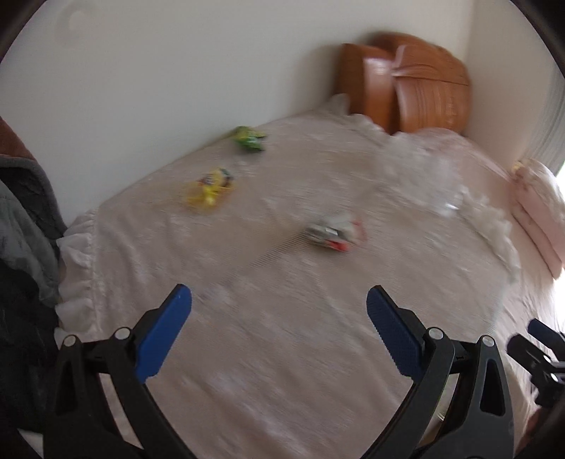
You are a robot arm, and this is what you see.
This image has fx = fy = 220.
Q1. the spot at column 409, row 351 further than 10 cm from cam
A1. No.

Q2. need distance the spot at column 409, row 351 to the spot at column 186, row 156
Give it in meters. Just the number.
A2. 0.453

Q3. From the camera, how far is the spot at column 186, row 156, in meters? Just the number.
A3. 0.396

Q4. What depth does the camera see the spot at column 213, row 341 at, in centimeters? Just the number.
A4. 19.6

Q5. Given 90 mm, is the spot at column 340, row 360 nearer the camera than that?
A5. No.

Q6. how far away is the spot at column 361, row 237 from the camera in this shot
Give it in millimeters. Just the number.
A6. 267

